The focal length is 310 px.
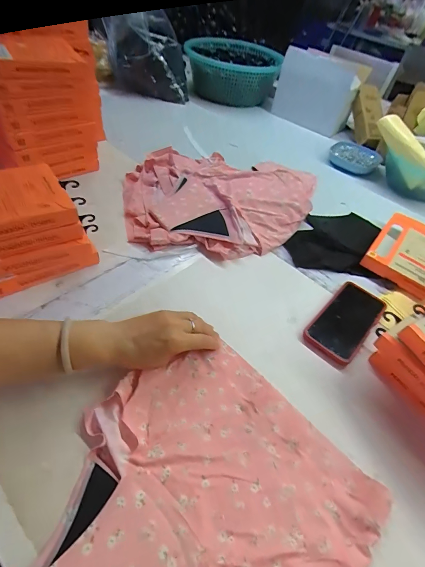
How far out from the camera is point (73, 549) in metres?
0.284

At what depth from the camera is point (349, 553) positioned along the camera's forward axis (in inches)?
12.35

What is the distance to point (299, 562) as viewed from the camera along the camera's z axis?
30.6cm

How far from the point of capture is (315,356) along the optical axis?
47.2 centimetres

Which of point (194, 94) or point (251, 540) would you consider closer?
point (251, 540)

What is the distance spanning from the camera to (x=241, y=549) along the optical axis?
307mm

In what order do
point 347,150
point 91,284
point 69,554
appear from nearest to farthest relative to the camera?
point 69,554, point 91,284, point 347,150

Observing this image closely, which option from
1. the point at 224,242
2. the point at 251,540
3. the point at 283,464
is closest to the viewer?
the point at 251,540

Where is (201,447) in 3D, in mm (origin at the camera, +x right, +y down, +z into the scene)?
(-13, 193, 365)

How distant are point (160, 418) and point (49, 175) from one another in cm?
39.4

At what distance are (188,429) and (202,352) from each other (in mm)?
104

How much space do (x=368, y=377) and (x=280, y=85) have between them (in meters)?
1.084

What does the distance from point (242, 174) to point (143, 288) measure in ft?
1.145

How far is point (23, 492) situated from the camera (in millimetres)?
314

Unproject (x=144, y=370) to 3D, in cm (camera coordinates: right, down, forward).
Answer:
(-8.9, 11.3, 40.5)

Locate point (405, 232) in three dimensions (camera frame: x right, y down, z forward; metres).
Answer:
(0.411, -0.109, 0.661)

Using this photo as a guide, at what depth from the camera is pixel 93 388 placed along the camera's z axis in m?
0.388

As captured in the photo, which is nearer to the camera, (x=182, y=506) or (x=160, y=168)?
(x=182, y=506)

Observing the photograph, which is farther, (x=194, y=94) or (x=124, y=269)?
(x=194, y=94)

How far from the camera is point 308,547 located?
0.314 metres

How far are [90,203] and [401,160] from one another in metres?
0.769

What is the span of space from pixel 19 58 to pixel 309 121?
1162 mm

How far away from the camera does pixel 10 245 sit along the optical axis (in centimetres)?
43.4
